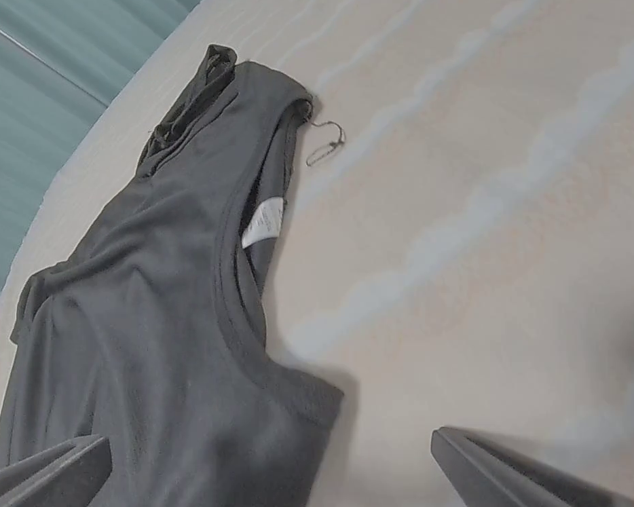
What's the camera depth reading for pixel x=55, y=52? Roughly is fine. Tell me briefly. About 119 cm.
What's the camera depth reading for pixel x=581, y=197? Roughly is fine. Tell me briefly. About 10 cm.
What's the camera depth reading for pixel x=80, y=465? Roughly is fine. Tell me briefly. About 6 cm.
